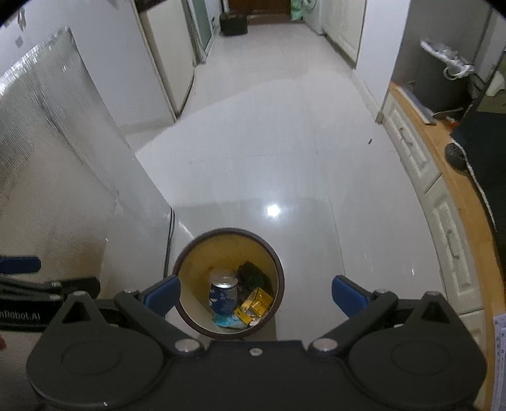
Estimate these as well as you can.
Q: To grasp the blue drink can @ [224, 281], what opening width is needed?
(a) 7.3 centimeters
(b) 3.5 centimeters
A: a
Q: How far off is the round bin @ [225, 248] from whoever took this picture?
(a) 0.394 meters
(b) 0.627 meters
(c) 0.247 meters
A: b
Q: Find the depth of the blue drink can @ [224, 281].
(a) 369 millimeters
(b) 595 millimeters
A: b
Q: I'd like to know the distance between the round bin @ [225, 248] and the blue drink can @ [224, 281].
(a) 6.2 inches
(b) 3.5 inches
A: b
